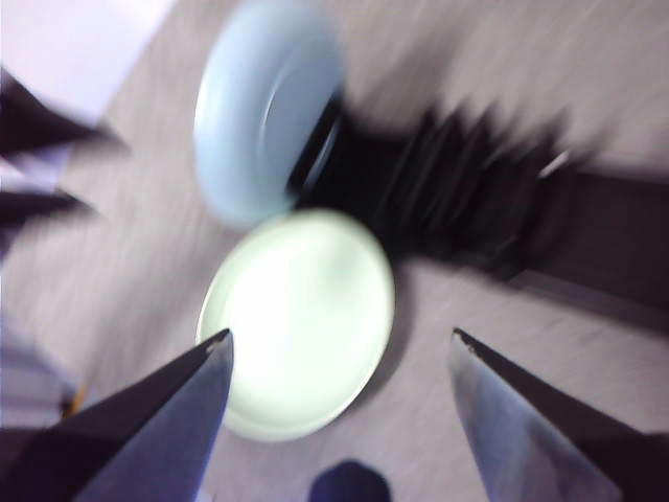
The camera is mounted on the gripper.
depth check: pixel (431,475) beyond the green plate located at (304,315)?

no

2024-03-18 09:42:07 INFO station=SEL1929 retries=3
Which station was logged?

The station logged was SEL1929.

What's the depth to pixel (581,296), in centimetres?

approx. 32.7 cm

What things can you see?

I can see a pale green dish, a light blue dish, a black slatted object, gripper jaws and a greyish surface.

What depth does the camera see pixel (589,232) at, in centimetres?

approx. 34.0 cm

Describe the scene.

A robot gripper's two jaws reach in from the bottom of a slightly blurry view of a greyish surface. Between and beyond them are a pale green dish and a light blue dish, next to a long black object with a row of upright slats. More dark and pale blurry shapes show along the left edge.

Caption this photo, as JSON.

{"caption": "Two pastel dishes beside a black slatted object, seen from a gripper"}

